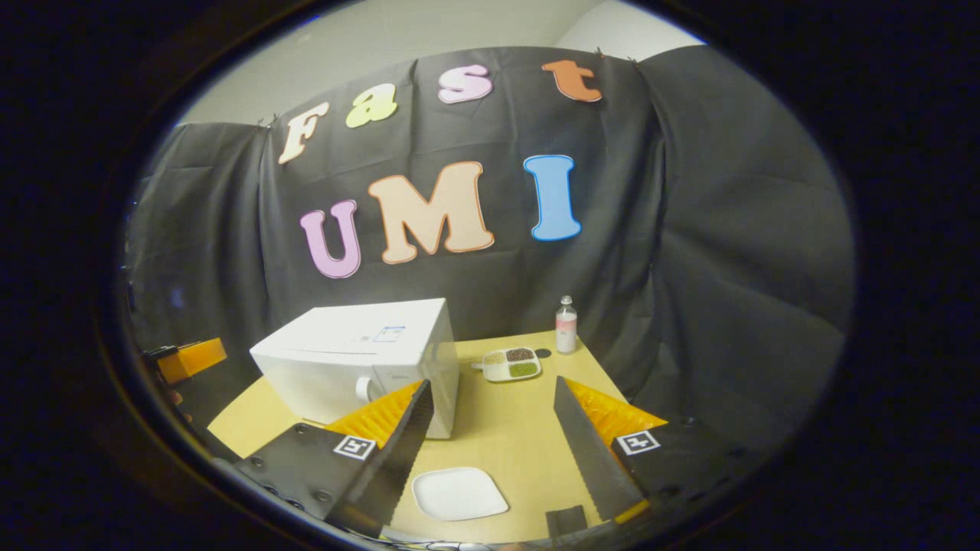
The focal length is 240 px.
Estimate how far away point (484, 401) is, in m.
0.53
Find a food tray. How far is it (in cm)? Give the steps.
Location: (512, 364)
Edges: (481, 368), (540, 361)
Size in pixels = sqrt((540 - 481)**2 + (368 - 361)**2) = 59 px
Physical size ~ 16.8 cm
Depth = focal length * physical size / size in pixels = 240 * 16.8 / 59 = 68.3 cm
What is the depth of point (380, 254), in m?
0.76
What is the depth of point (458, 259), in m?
0.76
